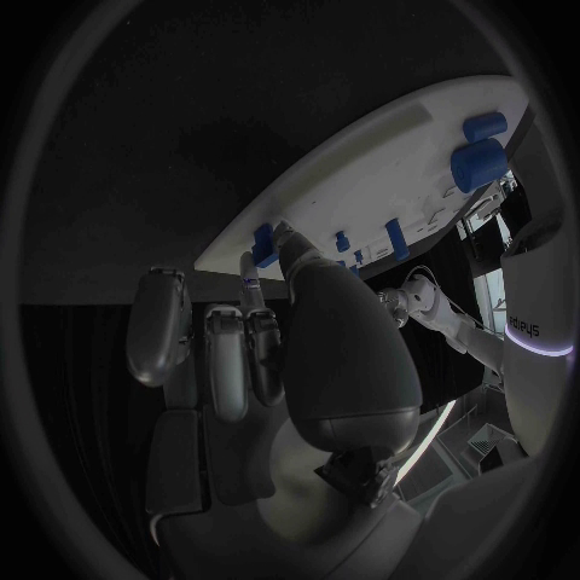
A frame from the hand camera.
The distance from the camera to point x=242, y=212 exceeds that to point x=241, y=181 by 0.023m.
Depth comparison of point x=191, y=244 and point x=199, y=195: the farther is point x=191, y=244.
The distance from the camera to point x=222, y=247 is 0.142m.
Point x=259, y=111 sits 0.061m from the camera.
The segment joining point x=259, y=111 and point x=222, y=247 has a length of 0.101m.
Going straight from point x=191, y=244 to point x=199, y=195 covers 0.053m.
